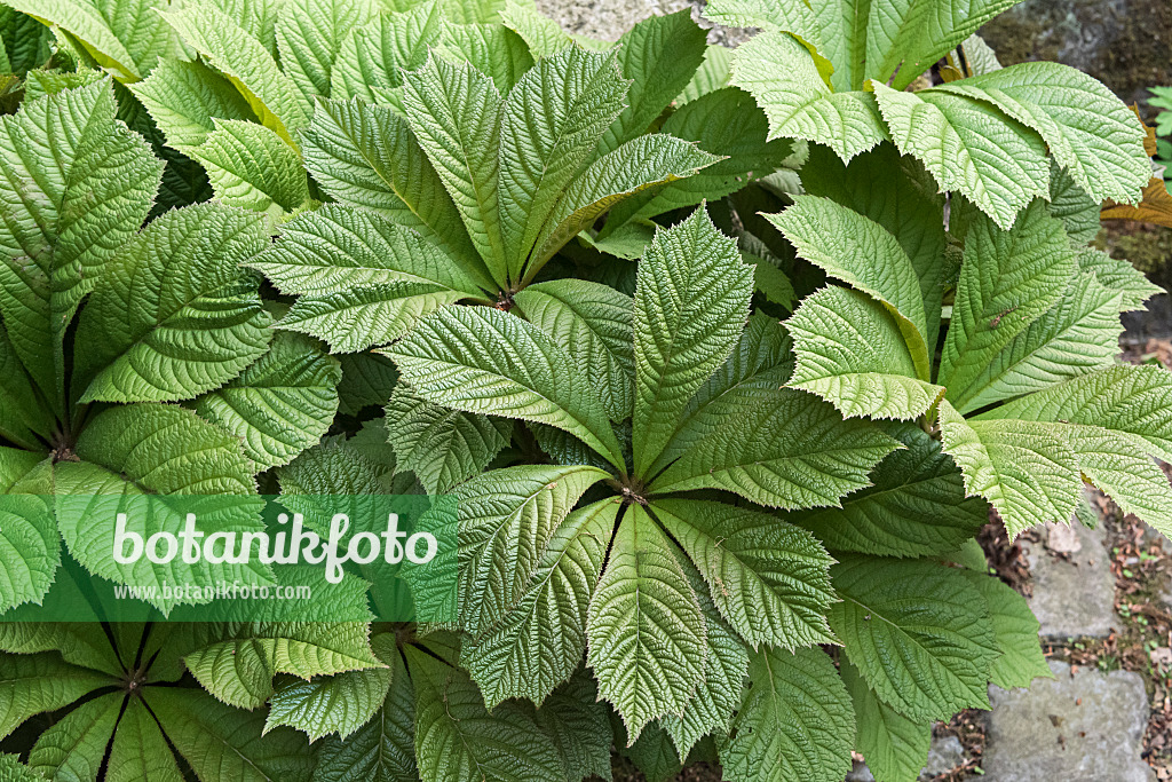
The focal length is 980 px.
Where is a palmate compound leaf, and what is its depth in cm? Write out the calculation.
Pixel: (683, 325)
Endpoints: (643, 473), (706, 214)
Apparent size = √((706 − 643)² + (473 − 214)²) = 267 px
Real size ≈ 20.6 cm
Depth = focal length × real size ÷ apparent size = 980 × 20.6 ÷ 267 = 75.6 cm
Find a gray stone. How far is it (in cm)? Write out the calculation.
Pixel: (1072, 587)
Endpoints: (1071, 526), (1078, 636)
Apparent size = √((1078 − 1071)² + (636 − 526)²) = 110 px
Real size ≈ 12.8 cm
Depth = focal length × real size ÷ apparent size = 980 × 12.8 ÷ 110 = 114.0 cm
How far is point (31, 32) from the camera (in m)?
0.85
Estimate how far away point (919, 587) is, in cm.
83.7
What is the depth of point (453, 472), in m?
0.75
